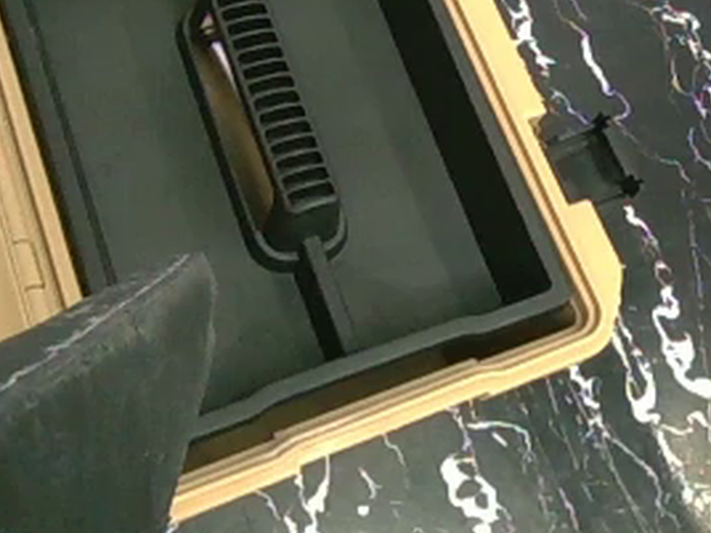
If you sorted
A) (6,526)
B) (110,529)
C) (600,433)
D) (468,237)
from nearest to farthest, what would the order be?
1. (6,526)
2. (110,529)
3. (468,237)
4. (600,433)

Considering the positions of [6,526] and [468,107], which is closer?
[6,526]

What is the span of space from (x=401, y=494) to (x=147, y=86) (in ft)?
0.886

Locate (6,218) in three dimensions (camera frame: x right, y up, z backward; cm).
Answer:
(-13.8, 2.1, -44.0)

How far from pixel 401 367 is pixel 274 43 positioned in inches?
6.35

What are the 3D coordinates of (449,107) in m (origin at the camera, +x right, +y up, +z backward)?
(0.048, 0.081, -0.524)

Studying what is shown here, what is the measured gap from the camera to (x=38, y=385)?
0.349 feet

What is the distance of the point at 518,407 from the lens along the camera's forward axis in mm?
642

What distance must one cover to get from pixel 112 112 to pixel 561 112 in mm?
329

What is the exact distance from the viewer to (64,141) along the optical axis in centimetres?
46.2

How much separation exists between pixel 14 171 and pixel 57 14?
11.3 centimetres

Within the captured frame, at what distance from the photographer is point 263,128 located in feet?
1.564

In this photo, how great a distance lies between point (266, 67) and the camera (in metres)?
0.489

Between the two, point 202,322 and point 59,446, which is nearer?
point 59,446

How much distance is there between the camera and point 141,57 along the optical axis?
0.530 metres

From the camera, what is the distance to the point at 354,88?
54.3cm

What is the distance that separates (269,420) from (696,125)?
17.00 inches

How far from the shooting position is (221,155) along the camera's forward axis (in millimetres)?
515

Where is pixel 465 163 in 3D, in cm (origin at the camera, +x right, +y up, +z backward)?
(5.6, 5.3, -52.3)

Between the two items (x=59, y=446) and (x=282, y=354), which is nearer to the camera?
(x=59, y=446)

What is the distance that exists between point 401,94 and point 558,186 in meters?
0.105

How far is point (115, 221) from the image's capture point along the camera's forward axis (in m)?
0.502

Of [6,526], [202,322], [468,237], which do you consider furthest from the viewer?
[468,237]
